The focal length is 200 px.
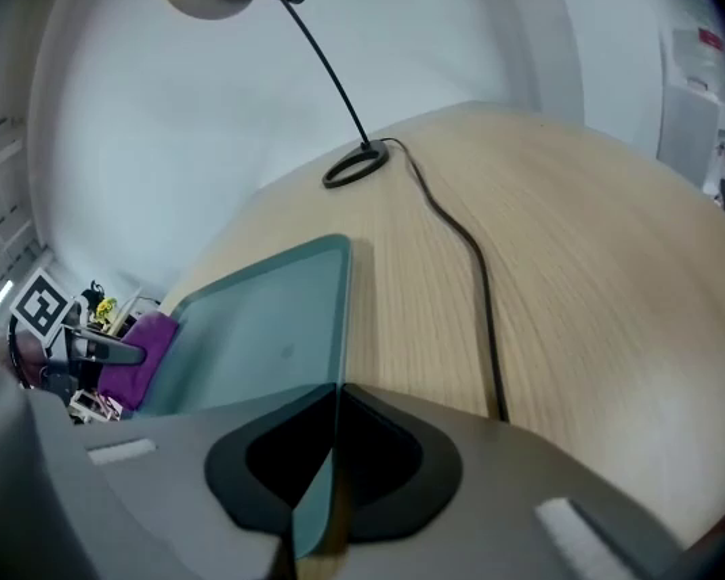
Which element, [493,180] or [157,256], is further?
[157,256]

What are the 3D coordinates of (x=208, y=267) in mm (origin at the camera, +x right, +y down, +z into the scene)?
(-327, -48, 365)

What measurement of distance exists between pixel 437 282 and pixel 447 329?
3.4 centimetres

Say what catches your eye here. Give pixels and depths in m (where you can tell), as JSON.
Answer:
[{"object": "cloth", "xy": [153, 332]}, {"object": "tray", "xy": [266, 329], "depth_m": 0.157}]

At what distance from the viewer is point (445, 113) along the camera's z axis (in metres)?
0.407

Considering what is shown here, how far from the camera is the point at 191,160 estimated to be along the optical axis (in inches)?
26.25

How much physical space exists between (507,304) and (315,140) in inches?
32.67

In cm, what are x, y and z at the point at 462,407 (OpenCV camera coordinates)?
(4.3, 5.0, 7.7)

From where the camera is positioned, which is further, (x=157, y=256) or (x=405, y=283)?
(x=157, y=256)

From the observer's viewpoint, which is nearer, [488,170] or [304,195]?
[488,170]

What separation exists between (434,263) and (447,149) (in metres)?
0.226

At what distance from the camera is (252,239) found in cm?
34.7

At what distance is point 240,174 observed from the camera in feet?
2.421

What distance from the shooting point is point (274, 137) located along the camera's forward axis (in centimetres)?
63.6

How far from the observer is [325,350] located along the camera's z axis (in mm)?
132

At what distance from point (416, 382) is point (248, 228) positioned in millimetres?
471

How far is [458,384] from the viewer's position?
0.083 meters

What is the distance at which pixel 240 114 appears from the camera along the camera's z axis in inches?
21.97
